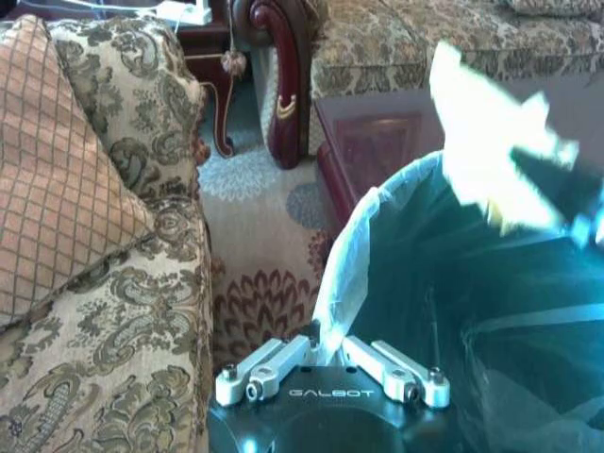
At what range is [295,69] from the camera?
1.25 metres

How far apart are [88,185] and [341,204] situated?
0.54 meters

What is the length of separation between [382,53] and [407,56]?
0.371ft

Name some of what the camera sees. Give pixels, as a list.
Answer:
- pale paper scrap (491, 159)

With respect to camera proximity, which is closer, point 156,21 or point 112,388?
point 112,388

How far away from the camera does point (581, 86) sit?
103.8 cm

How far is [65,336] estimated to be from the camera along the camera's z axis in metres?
0.53

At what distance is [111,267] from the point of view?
23.97 inches

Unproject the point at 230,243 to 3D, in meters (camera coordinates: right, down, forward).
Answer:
(-0.309, 0.048, 1.239)

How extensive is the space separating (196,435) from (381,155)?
605 mm

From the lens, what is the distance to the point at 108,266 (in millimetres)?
610

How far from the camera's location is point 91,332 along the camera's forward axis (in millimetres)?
533

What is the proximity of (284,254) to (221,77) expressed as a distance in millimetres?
617

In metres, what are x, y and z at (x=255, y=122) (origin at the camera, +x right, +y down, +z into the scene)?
(-0.281, -0.429, 1.662)

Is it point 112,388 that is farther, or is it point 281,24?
point 281,24

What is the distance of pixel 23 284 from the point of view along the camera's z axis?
0.53m

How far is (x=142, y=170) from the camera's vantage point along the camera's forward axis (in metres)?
0.73

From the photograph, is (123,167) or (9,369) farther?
(123,167)
